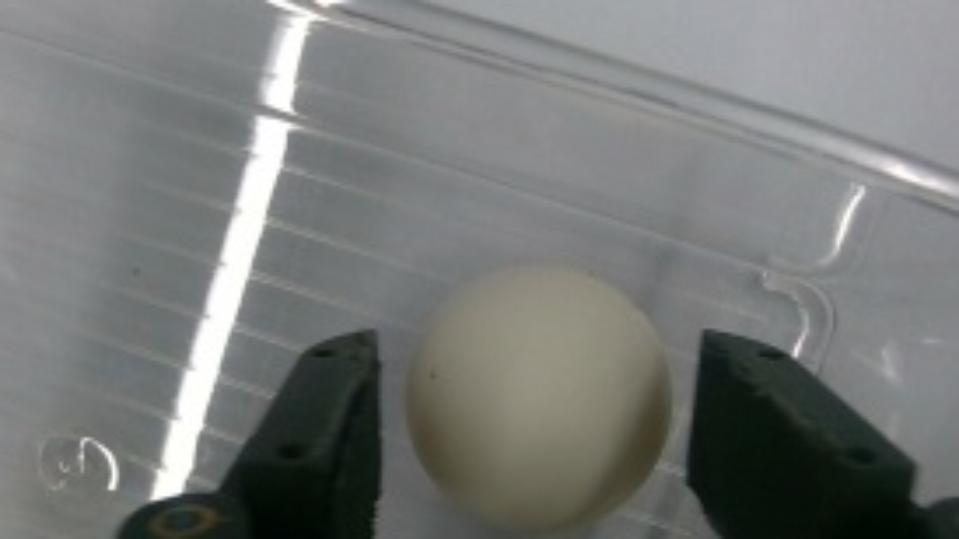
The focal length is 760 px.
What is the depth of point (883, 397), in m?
0.134
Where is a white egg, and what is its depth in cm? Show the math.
Location: (537, 390)
Edge pixels: (407, 397), (670, 397)
Size in pixels = 670 − 407 = 263 px
Physical size ≈ 3.4 cm
Depth = focal length × physical size / size in pixels = 760 × 3.4 / 263 = 9.8 cm
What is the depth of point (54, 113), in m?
0.139
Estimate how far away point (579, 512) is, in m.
0.096
